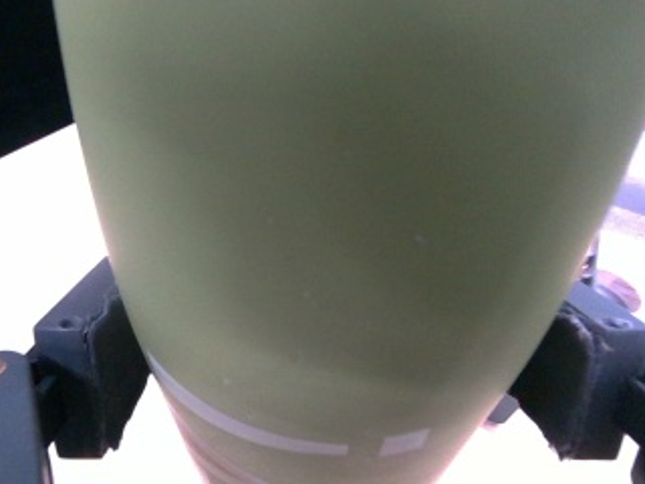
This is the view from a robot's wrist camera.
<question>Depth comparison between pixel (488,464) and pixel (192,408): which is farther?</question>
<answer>pixel (488,464)</answer>
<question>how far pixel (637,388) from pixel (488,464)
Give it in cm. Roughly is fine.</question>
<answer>22</answer>
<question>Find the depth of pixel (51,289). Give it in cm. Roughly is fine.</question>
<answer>31</answer>
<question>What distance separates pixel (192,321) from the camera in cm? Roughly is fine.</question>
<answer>5</answer>
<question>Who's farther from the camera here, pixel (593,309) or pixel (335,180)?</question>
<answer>pixel (593,309)</answer>
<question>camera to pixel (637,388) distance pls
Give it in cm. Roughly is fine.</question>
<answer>7</answer>
